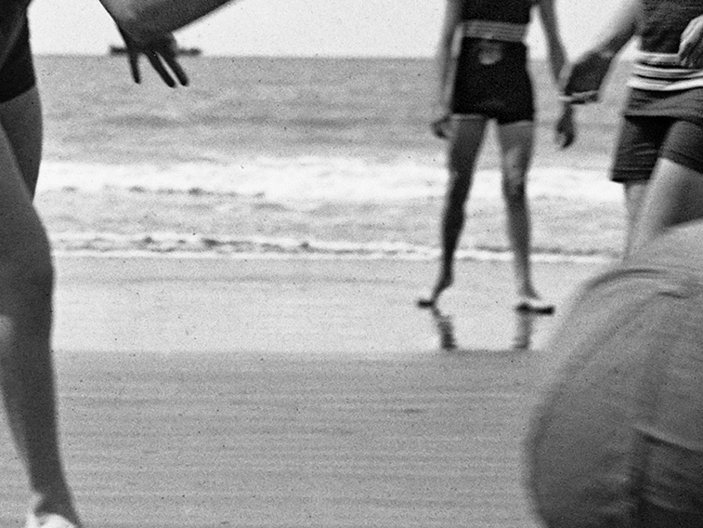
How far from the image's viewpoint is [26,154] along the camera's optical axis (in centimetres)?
471

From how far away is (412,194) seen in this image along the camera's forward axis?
2127 cm

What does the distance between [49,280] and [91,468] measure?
4.82 ft

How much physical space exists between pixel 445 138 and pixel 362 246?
4.27 meters

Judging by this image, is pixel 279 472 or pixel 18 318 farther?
pixel 279 472

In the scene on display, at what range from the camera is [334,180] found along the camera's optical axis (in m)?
24.6

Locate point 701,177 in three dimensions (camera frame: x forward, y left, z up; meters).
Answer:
(4.75, -0.81, 0.20)

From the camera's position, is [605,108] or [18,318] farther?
[605,108]

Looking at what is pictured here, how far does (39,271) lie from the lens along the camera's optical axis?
442cm

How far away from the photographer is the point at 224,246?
13933 millimetres

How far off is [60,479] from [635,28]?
5.96ft

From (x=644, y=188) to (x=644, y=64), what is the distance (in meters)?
0.30

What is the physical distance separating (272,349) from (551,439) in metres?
4.82

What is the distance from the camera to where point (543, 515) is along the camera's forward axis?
3.64 meters

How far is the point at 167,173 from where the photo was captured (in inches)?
990

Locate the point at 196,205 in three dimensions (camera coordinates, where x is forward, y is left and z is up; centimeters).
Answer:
(1871, 142, 53)

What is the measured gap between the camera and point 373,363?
26.3ft

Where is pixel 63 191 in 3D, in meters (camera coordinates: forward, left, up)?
(20.92, 2.97, 0.74)

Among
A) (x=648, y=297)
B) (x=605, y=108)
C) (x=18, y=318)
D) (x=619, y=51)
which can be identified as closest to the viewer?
(x=648, y=297)

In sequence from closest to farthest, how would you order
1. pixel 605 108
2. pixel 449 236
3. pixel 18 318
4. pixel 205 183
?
pixel 18 318, pixel 449 236, pixel 205 183, pixel 605 108

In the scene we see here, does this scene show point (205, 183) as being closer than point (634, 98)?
No

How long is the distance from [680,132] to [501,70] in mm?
4746

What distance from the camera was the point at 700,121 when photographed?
4728 millimetres
